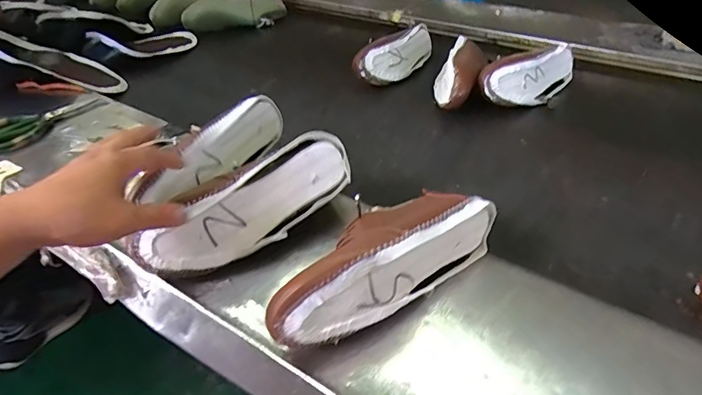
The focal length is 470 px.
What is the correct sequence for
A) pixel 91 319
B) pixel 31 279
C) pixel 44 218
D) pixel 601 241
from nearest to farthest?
pixel 44 218
pixel 601 241
pixel 31 279
pixel 91 319

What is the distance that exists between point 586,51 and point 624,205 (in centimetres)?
43.6

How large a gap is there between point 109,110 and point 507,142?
666mm

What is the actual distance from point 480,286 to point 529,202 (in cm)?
20.2

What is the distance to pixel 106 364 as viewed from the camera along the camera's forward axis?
120.8 centimetres

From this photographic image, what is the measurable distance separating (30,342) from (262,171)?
1.084 m

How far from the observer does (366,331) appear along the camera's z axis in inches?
17.29

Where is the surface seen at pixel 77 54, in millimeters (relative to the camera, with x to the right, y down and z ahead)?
(-566, -296, 982)

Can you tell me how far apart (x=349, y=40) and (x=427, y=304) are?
83.3cm

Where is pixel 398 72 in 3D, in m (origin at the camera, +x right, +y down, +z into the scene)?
(0.091, -0.239, 0.901)

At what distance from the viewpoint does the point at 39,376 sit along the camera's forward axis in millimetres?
1183

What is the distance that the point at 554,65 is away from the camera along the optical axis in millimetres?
831

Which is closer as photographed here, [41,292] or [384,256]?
[384,256]

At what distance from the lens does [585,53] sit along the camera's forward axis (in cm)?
91.6

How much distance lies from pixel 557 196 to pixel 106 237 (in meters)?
0.533

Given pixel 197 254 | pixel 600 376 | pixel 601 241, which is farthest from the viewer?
pixel 601 241

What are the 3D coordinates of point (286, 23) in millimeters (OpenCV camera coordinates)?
(-163, -437, 1187)

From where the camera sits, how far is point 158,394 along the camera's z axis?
44.37 inches

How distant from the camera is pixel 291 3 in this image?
3.908 ft

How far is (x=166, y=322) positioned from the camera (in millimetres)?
490

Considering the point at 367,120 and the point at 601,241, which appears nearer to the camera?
the point at 601,241

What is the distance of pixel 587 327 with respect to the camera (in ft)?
1.387

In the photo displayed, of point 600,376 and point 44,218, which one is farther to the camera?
point 600,376
